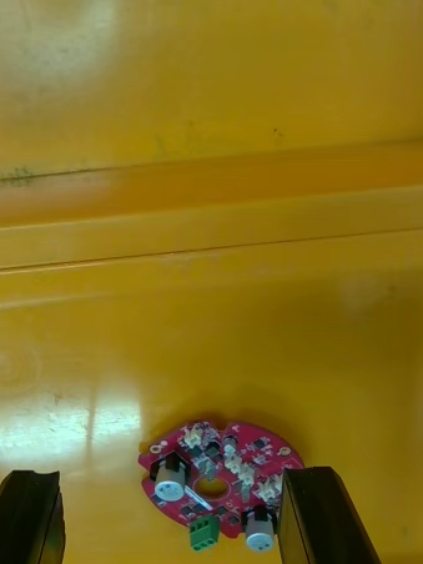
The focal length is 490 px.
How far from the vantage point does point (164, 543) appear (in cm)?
30.9

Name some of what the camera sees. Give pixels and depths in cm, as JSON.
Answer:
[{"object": "board", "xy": [220, 483], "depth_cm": 28.6}]

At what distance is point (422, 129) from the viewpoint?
223 mm

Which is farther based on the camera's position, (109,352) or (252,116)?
(109,352)

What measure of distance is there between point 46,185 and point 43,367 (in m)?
0.099

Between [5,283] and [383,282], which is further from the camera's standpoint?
[383,282]

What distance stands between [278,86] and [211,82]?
0.029 m

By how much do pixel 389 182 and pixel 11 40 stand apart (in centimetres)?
15.9

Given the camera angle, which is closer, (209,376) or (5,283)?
(5,283)

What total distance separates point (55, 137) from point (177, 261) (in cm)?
9.0

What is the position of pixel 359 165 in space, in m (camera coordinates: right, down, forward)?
(0.059, -0.047, 0.198)

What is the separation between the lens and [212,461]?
0.889ft

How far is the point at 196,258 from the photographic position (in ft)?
0.552

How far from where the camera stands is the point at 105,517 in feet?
0.973

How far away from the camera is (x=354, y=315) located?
0.846 feet

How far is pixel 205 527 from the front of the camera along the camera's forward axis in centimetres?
29.1

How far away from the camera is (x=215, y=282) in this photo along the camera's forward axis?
6.77 inches

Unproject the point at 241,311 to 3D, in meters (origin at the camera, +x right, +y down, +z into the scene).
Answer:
(0.015, 0.014, 0.250)
